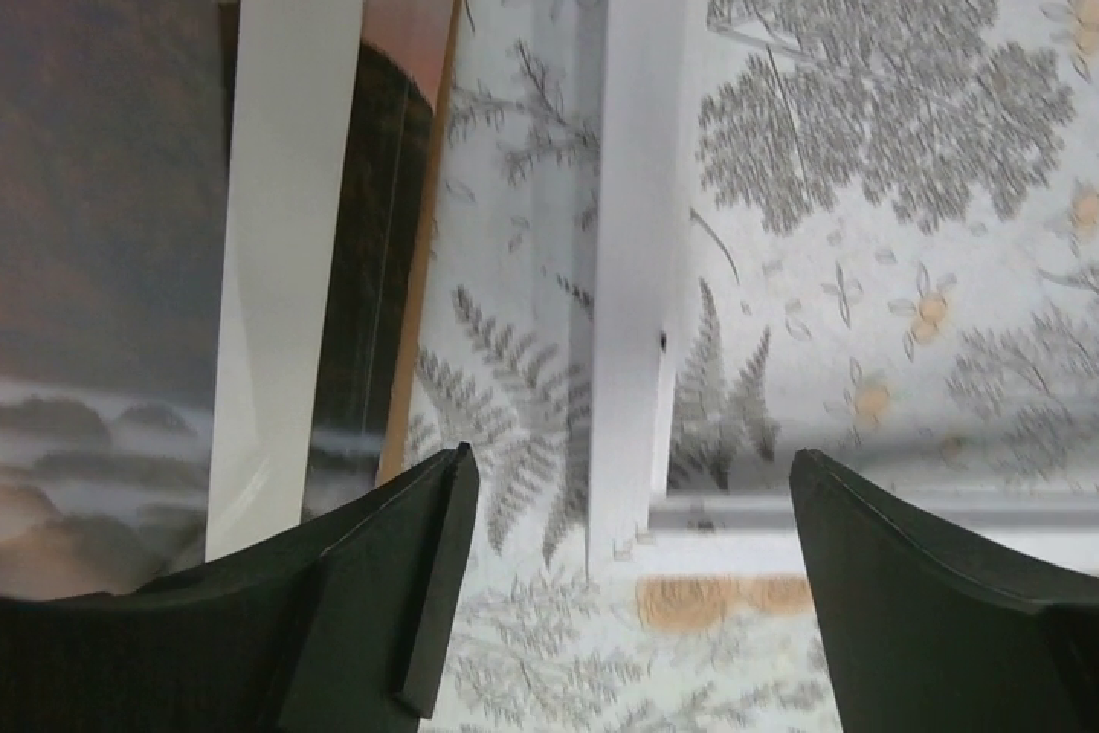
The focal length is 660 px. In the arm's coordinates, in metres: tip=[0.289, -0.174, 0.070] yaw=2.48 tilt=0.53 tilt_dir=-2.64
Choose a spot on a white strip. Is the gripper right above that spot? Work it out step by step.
White strip: at (299, 34)
Going straight down, the gripper lands at: (594, 369)
Error right in the image ~ -0.068 m
Error up in the image ~ 0.089 m
Image right, in the arm's axes = (cos(yaw), sin(yaw)) = (cos(2.48), sin(2.48)) = (-0.789, 0.614)
Image up, in the arm's axes = (-sin(yaw), cos(yaw)) = (-0.614, -0.789)
Move = error right * image right + error up * image up = -0.068 * (-0.789, 0.614) + 0.089 * (-0.614, -0.789) = (-0.001, -0.112) m
Target = tip + move = (0.289, -0.174) + (-0.001, -0.112) = (0.288, -0.286) m
Distance to move = sqrt((-0.001)**2 + (-0.112)**2) = 0.112 m
Lined up (within 0.02 m)? 0.112 >= 0.02, so no
